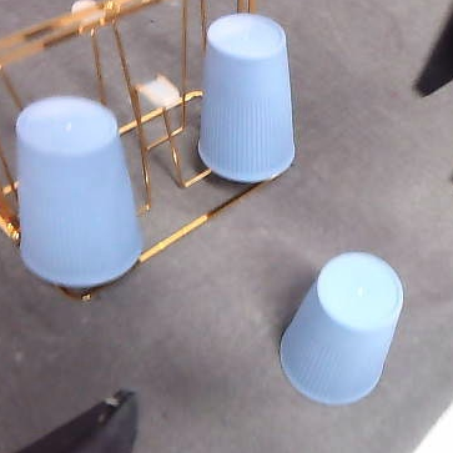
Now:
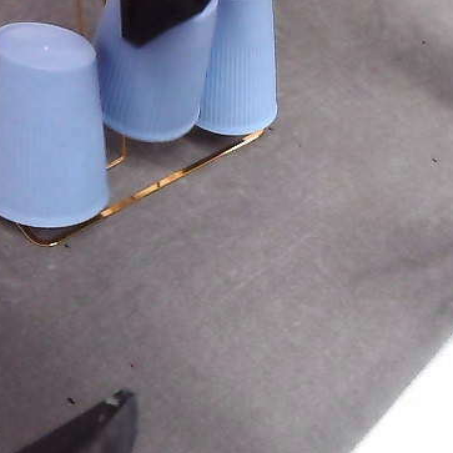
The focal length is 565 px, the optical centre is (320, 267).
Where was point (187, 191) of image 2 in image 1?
[212, 235]
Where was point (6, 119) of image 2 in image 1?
[35, 195]
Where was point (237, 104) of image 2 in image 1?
[254, 152]
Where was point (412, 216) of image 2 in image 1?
[434, 247]
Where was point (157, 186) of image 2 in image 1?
[183, 232]
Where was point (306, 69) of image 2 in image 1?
[324, 98]
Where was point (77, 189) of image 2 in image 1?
[105, 251]
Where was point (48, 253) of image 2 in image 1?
[80, 307]
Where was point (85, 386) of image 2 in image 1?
hidden
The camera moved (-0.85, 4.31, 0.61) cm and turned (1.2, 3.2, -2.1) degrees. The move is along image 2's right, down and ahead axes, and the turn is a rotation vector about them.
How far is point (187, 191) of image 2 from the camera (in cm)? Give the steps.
In image 1: (212, 235)
Lens distortion: small
Corrected for the turn = (212, 235) rotated by (-1.2, -3.2, 2.1) degrees = (180, 242)
Disparity in y = 242 - 191 = 51 px
Pixels from centre = 242 - 267 = -25 px
Depth = (focal length * move down - pixels from centre * move ahead) / disparity = (565 * 4.31 - (-25) * 0.61) / 51 = (2435.15 - (-15.25)) / 51 = 2450.4 / 51 = 48.0 cm
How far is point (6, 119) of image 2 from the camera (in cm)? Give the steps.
In image 1: (35, 195)
Lens distortion: small
Corrected for the turn = (35, 195) rotated by (-1.2, -3.2, 2.1) degrees = (-2, 194)
Disparity in y = 194 - 119 = 75 px
Pixels from centre = 194 - 267 = -73 px
Depth = (focal length * move down - pixels from centre * move ahead) / disparity = (565 * 4.31 - (-73) * 0.61) / 75 = (2435.15 - (-44.53)) / 75 = 2479.68 / 75 = 33.1 cm
